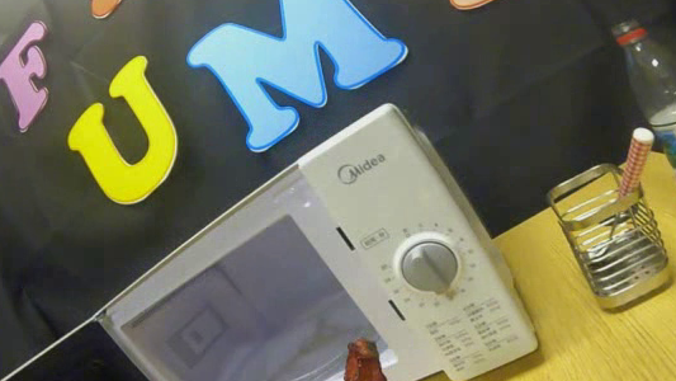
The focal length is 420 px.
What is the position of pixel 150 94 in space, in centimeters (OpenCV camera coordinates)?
(-39.9, -24.8, 81.1)

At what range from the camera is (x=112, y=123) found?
2.775 feet

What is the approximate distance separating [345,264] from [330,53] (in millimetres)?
540

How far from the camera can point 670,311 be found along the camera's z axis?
217 mm

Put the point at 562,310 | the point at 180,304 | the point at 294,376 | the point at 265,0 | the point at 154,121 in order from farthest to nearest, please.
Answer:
the point at 154,121 > the point at 265,0 > the point at 180,304 > the point at 294,376 > the point at 562,310

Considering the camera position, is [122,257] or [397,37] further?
[122,257]

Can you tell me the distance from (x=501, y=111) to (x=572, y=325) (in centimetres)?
46.1

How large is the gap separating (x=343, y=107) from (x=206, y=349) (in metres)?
0.494

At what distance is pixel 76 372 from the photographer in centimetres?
31.9

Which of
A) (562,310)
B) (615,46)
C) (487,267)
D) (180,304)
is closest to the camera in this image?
(487,267)

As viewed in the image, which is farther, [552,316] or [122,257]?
[122,257]

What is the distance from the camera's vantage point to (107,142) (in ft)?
2.798

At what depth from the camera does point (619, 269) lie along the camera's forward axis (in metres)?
0.275

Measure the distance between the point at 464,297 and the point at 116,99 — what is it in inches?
34.90

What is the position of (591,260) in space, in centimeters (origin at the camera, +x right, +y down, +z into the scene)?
(20.9, 5.9, 29.2)

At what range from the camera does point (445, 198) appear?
26.3 cm

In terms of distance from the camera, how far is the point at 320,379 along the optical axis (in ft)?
1.214

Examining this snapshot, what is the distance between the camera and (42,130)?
0.910 metres

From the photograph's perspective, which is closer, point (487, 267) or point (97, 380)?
point (487, 267)

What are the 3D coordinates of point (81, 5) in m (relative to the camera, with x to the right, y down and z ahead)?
(-0.688, -0.608, 0.861)

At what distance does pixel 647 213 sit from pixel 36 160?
126.0cm

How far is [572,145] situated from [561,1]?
305 mm

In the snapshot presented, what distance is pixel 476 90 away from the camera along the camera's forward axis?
0.652 metres
